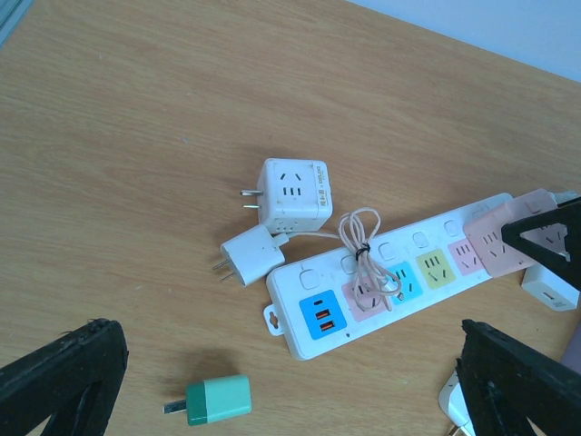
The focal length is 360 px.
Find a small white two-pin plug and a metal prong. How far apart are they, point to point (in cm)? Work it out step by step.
Small white two-pin plug: pixel (252, 253), depth ≈ 30.8 cm
Metal prong: pixel (178, 406), depth ≈ 25.3 cm
Offset in the image plane ≈ 11.5 cm
Depth offset = 30.8 - 25.3 = 5.5 cm
Distance = √(offset in the image plane² + depth offset²) = √(11.5² + 5.5²) = 12.7 cm
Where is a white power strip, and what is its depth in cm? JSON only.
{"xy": [313, 309], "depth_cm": 29.9}
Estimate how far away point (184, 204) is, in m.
0.34
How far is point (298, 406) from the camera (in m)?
0.29
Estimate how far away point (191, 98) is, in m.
0.39
